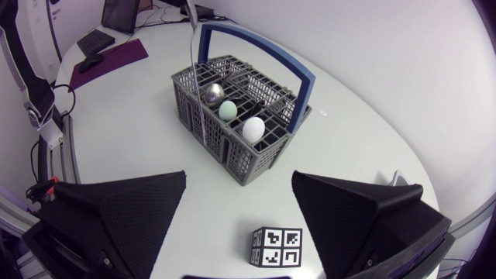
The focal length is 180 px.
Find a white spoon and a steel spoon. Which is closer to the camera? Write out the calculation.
White spoon: at (253, 129), depth: about 21.1 cm
Steel spoon: at (213, 94), depth: about 24.4 cm
Comparison: 21.1 < 24.4
Answer: white spoon
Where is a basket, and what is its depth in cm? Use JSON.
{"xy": [232, 155], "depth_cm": 27.2}
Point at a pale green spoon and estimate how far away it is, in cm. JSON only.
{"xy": [229, 110], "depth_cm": 22.6}
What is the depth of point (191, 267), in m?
0.205
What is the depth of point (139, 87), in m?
0.440
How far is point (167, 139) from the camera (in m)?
0.347
